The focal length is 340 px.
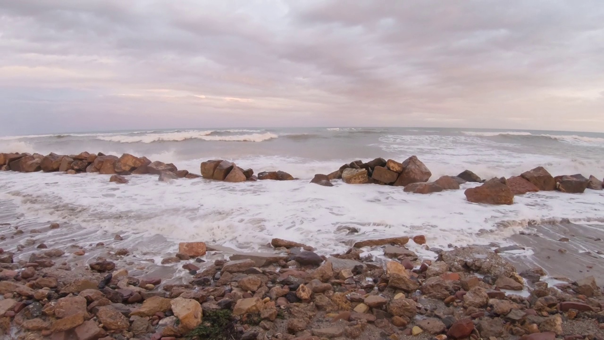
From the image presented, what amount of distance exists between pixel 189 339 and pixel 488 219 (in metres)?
5.13

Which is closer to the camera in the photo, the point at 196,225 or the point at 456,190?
the point at 196,225

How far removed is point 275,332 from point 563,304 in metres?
2.43

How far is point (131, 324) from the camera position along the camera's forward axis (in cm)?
268

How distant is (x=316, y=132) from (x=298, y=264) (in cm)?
3525

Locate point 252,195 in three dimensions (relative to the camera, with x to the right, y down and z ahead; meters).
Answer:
(-1.09, 0.56, 7.45)

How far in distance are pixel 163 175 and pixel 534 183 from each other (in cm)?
953

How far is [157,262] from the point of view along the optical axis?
4.04 m

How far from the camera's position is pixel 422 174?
28.5 ft

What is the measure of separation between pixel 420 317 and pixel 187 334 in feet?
6.14

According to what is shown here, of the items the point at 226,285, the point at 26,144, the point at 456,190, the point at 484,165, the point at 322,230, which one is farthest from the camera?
the point at 26,144

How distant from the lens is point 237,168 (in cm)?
934

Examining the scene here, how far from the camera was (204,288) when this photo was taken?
10.9 feet

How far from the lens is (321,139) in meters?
27.0

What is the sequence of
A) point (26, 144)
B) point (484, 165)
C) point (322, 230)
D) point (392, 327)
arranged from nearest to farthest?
point (392, 327) < point (322, 230) < point (484, 165) < point (26, 144)

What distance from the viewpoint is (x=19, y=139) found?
121 feet

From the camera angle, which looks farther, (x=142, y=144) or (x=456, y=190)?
(x=142, y=144)

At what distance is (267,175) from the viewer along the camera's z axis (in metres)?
9.59

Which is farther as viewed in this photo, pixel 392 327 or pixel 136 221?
pixel 136 221

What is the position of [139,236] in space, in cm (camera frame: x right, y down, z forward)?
(-240, 98, 500)

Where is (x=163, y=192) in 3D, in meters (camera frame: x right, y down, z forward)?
(-3.14, 0.52, 7.67)

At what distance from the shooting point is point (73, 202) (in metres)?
6.80

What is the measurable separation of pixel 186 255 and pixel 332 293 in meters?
1.96
